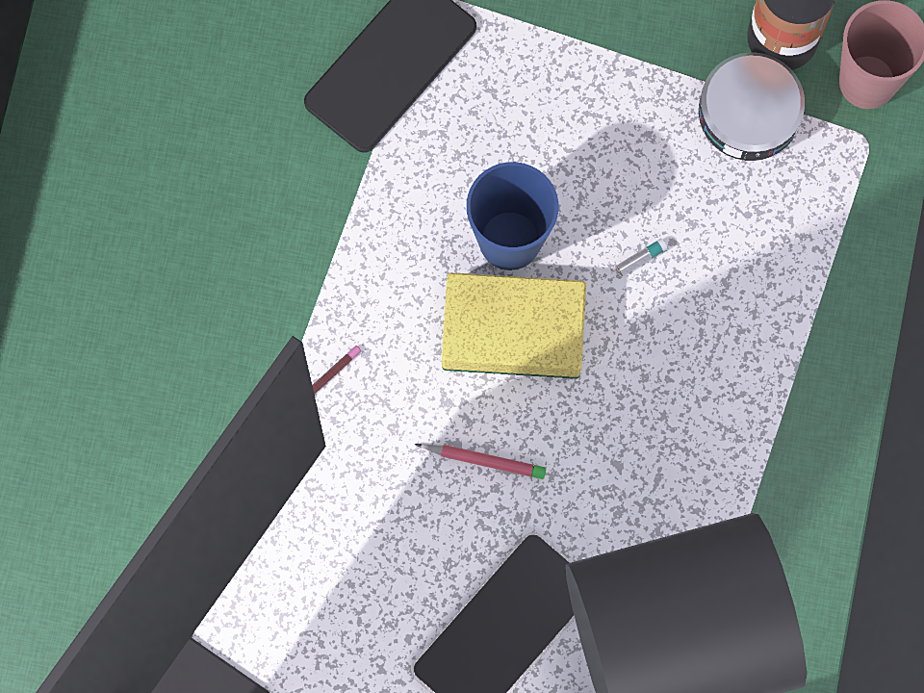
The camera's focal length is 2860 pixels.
distance from camera to the pen near [486, 460], in metres?
=> 2.29m
How far away from the viewer does the phone near [501, 625] sit, in metres?
=> 2.26m
Depth to the surface at [853, 68], please. Give it in metres.
=> 2.28m
Please tell me the depth of the surface at [494, 588] as seen from the camera. Give it in metres.
=> 2.27m
I need to know if the cup near [880, 52] is closer than 3m to the camera. True or false?
=> true
Along the viewing direction, how far away is the sponge near [513, 325], in metres?
=> 2.29m
The surface at [529, 609] — depth, in metres?
=> 2.26m
Estimate, in the real 3D scene, the distance from the cup near [880, 52] to the pen near [486, 460]. Give it in metres.
=> 0.47m
